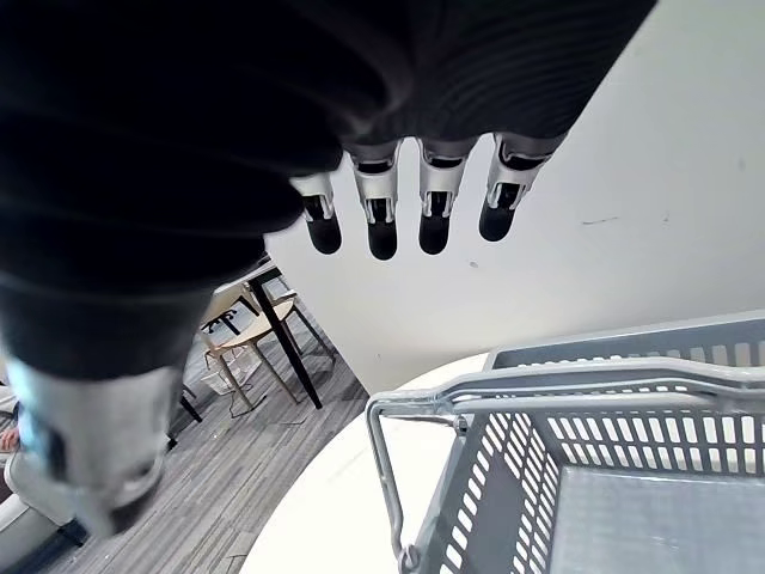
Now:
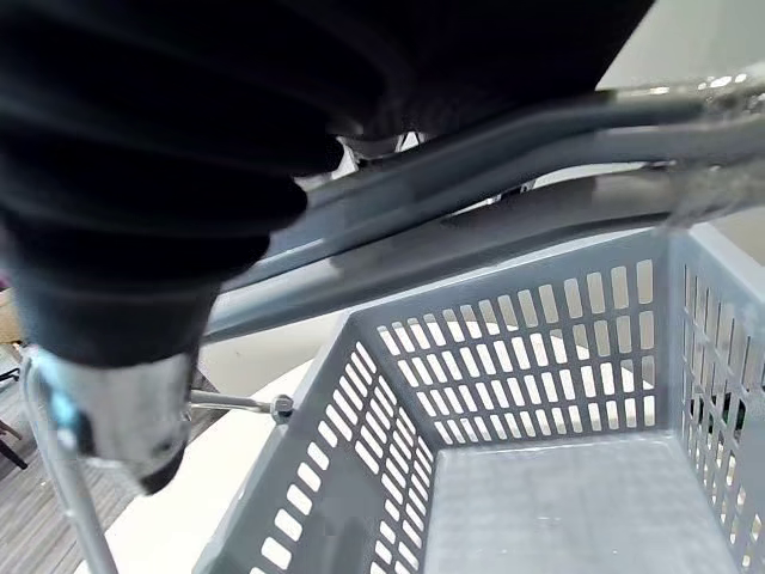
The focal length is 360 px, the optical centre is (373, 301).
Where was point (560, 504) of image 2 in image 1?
[675, 528]
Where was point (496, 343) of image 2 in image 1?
[625, 391]
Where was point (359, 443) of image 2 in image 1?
[506, 454]
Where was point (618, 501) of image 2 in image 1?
[729, 533]
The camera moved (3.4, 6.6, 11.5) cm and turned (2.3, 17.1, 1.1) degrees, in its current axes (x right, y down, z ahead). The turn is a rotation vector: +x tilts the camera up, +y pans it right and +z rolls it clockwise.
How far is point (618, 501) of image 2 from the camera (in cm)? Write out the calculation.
In image 1: (729, 533)
Lens distortion: too large to triangulate
Depth ≈ 27.5 cm
